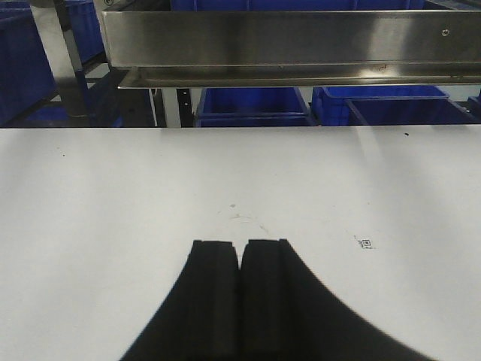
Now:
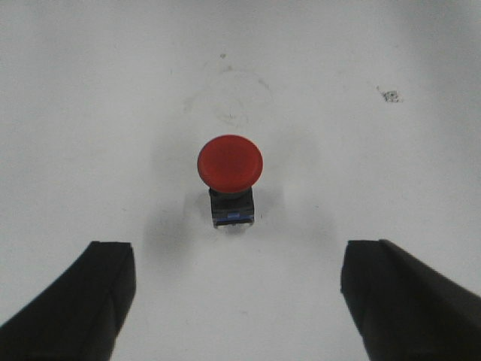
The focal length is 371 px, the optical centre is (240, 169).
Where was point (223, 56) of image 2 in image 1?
[233, 205]
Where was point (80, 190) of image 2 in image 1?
[110, 313]
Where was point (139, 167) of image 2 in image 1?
[160, 294]
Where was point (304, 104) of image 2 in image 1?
[296, 247]
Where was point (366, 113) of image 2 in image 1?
[346, 256]
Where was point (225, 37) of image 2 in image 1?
[235, 192]
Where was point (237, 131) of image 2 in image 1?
hidden
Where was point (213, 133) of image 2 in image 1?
hidden
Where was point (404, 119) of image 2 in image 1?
[377, 263]
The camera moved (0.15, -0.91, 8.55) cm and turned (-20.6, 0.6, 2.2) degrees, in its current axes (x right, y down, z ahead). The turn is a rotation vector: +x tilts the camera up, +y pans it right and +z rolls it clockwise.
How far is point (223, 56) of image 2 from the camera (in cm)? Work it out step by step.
Same point in image 1: (233, 205)
Lens distortion: small
Without the rotation = (233, 205) rotated by (20.6, -0.6, -2.2) degrees = (228, 70)
Parallax in y = 70 - 56 = 14 px
Pixels from centre = 70 - 169 = -99 px
Depth = (focal length * move down - pixels from centre * move ahead) / parallax = (371 * (-0.91) - (-99) * 8.55) / 14 = (-337.61 - (-846.45)) / 14 = 508.84 / 14 = 36.3 cm
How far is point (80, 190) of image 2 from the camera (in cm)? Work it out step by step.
Same point in image 1: (110, 313)
Lens distortion: small
Without the rotation = (110, 313) rotated by (20.6, -0.6, -2.2) degrees = (118, 178)
Parallax in x = 118 - 80 = 38 px
Pixels from centre = 118 - 240 = -122 px
Depth = (focal length * move right - pixels from centre * move ahead) / parallax = (371 * 0.15 - (-122) * 8.55) / 38 = (55.65 - (-1043.1)) / 38 = 1098.75 / 38 = 28.9 cm
